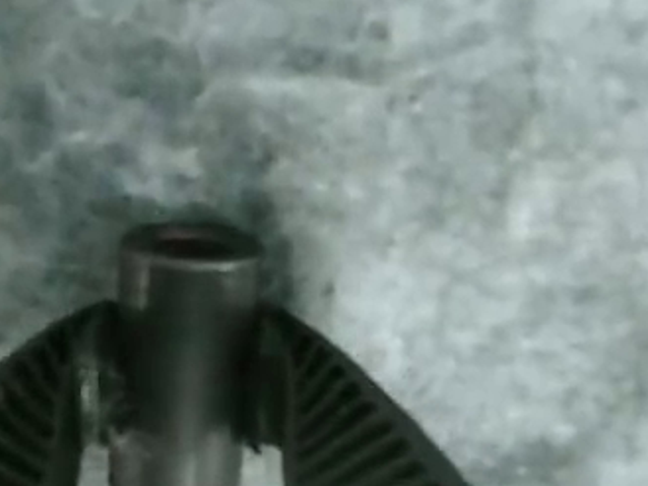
In the depth comparison of the point at (x=379, y=465) and the point at (x=499, y=433), the closer one is the point at (x=379, y=465).
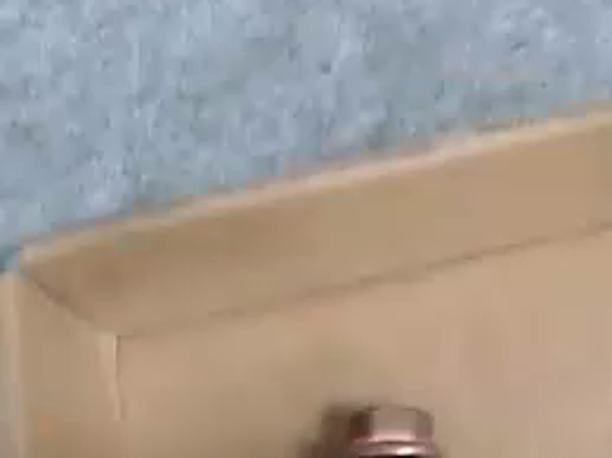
In the depth comparison of the point at (x=313, y=57) and the cardboard box near (x=398, y=225), the closer one is the cardboard box near (x=398, y=225).
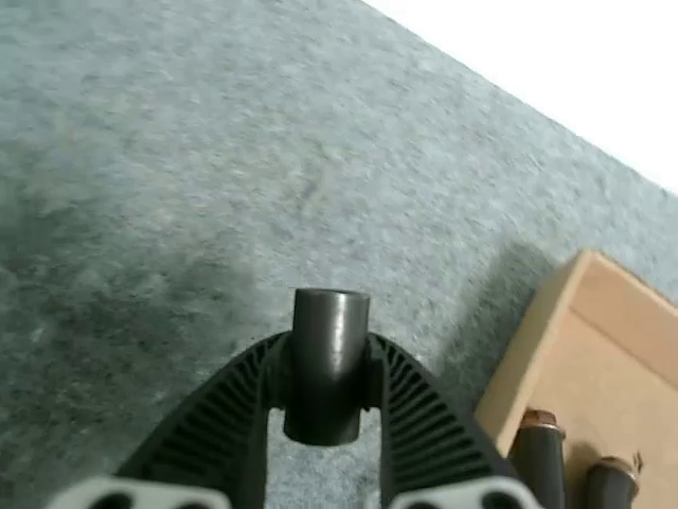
In the depth comparison of the point at (x=235, y=244) and the sleeve near (x=329, y=371), the closer one is the sleeve near (x=329, y=371).
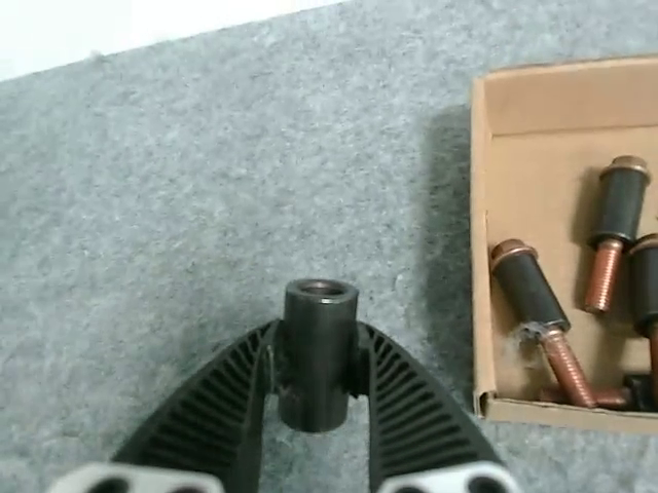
In the depth comparison of the black sleeve near (x=319, y=359) and the point at (x=65, y=440), the closer one is the black sleeve near (x=319, y=359).
